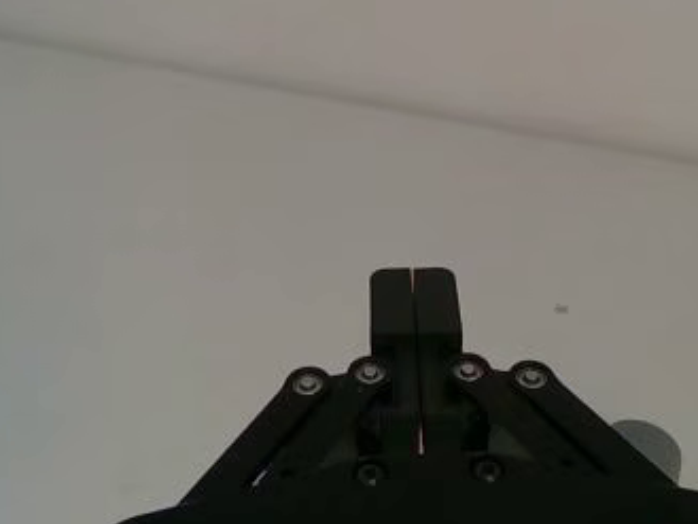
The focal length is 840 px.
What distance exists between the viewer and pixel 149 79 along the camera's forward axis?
0.664 m

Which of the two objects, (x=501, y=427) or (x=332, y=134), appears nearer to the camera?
(x=501, y=427)

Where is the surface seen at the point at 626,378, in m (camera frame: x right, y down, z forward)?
(0.116, 0.048, 0.352)

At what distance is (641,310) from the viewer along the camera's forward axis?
38.7 cm

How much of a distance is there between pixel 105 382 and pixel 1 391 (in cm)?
4.4

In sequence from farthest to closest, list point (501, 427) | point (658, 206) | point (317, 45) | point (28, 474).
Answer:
1. point (317, 45)
2. point (658, 206)
3. point (28, 474)
4. point (501, 427)

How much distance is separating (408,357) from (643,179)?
1.205 feet

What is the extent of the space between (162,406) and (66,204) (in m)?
0.192

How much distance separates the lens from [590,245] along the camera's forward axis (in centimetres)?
43.1

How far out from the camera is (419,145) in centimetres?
54.3

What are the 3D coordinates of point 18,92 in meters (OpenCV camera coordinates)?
(-0.255, -0.132, 0.640)

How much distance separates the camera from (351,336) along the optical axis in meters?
0.389

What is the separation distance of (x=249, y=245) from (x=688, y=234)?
23.4 cm

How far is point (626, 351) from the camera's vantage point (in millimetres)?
366

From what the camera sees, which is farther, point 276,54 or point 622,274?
point 276,54

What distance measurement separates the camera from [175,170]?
53.1 centimetres

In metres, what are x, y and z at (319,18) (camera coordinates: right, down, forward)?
(-0.022, -0.182, 0.606)

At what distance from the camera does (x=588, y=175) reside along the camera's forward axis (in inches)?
19.07

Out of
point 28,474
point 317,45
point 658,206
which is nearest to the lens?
point 28,474

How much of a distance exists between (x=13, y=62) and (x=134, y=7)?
11.2cm

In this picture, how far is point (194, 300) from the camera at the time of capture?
414 millimetres

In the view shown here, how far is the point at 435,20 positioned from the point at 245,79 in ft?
0.620

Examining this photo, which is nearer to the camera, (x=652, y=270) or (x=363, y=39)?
(x=652, y=270)
